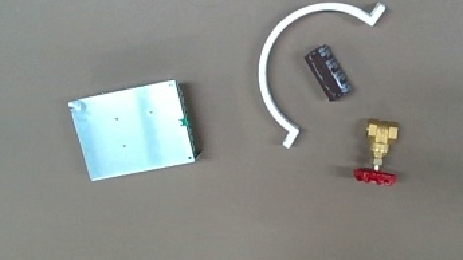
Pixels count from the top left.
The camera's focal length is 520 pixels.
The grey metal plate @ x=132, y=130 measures 5.1 inches across.
